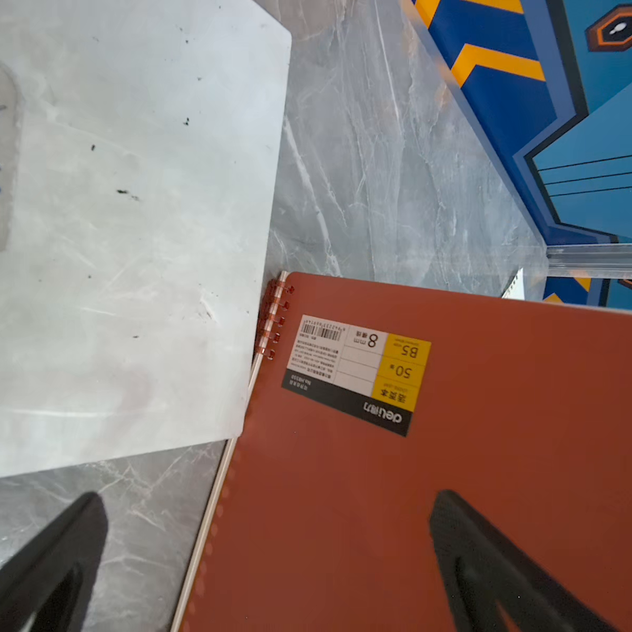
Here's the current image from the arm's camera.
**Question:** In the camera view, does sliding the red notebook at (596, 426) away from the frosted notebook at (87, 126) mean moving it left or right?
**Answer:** Right.

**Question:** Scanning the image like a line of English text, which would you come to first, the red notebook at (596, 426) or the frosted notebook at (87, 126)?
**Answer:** The frosted notebook.

